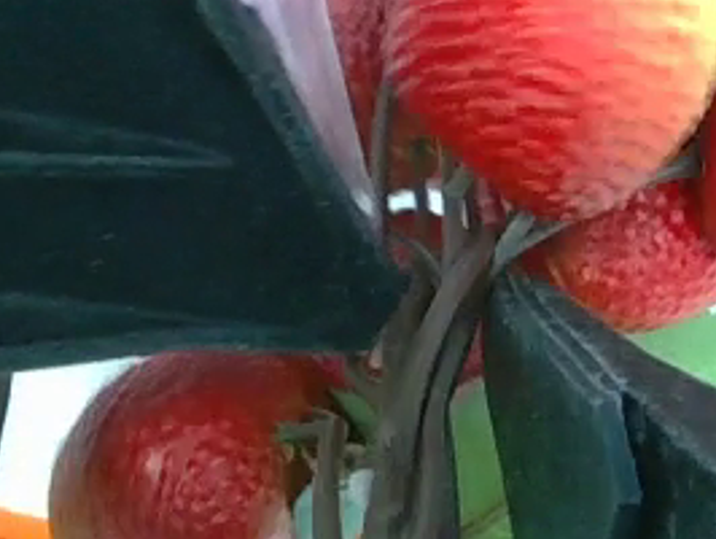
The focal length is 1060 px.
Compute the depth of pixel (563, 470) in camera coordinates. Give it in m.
Somewhere near 0.113 metres.
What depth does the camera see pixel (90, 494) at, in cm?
Its depth is about 15.4 centimetres.
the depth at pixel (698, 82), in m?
About 0.125 metres from the camera.
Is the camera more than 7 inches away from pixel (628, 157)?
nope
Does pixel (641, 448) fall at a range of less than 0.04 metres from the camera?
nope
